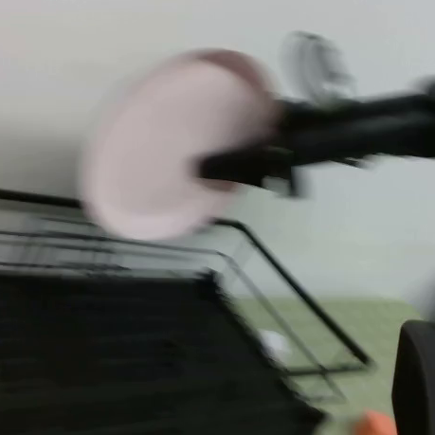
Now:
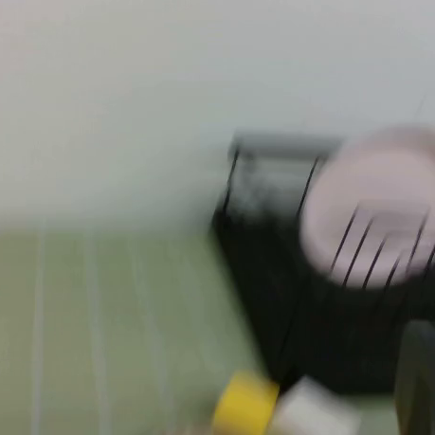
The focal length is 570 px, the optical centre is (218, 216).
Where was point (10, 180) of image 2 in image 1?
out of view
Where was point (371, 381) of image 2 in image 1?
out of view
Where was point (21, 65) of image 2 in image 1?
out of view
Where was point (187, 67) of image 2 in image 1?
out of view
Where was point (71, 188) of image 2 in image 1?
out of view
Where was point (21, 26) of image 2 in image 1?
out of view
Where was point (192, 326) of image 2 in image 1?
out of view
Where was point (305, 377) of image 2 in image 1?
out of view
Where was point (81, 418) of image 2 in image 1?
out of view
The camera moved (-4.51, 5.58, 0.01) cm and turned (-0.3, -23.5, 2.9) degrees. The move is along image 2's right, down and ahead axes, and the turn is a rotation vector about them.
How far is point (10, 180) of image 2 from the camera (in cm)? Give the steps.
Same point in image 1: out of view, so can't triangulate
Estimated depth ≈ 66.2 cm
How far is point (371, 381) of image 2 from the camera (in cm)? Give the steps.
Same point in image 1: out of view, so can't triangulate
Estimated depth ≈ 52.4 cm
